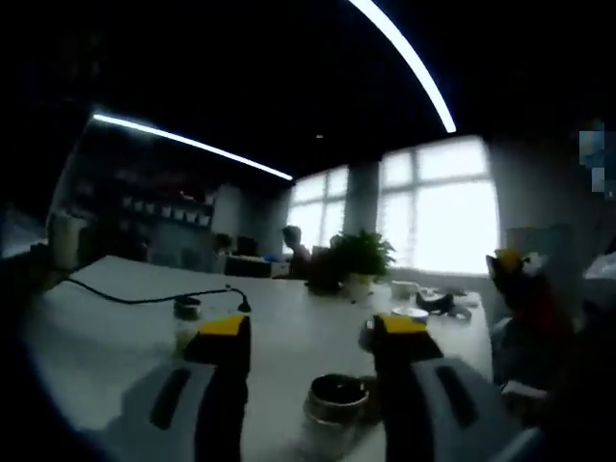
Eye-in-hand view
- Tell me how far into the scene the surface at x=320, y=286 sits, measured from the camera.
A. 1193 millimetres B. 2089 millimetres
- A
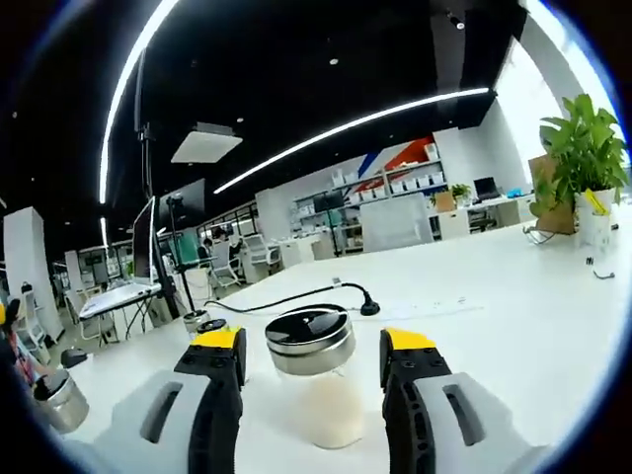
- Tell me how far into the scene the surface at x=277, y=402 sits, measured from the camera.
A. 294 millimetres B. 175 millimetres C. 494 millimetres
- B
